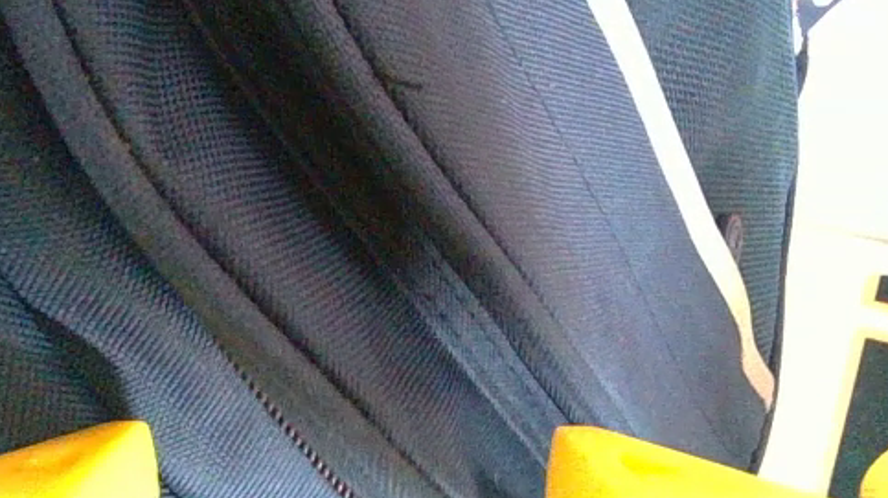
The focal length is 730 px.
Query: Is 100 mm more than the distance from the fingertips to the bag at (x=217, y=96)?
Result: yes
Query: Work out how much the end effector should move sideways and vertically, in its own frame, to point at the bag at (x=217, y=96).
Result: 17 mm to the left, then 42 mm up
